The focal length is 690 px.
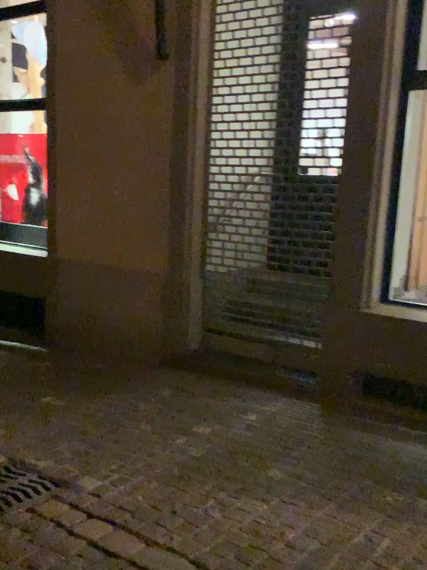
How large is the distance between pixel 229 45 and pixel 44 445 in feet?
9.94

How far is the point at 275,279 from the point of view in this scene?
4.94 m

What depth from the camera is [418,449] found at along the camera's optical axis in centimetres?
369

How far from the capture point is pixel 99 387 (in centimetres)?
474

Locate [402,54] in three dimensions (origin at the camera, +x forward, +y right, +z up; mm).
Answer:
(4199, 1128, 1373)

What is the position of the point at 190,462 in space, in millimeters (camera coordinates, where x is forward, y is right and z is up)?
(3545, -117, -916)

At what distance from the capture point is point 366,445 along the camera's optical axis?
12.2 ft

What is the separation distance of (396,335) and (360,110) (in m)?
1.37

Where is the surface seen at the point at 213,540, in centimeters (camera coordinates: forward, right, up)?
(279, 0, -104)

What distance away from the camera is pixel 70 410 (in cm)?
431

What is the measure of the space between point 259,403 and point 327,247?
1.13 meters

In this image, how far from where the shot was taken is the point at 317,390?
4.62m

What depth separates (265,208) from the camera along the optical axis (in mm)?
4914

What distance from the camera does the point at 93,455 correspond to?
3.64m

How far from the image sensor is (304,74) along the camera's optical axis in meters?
4.60
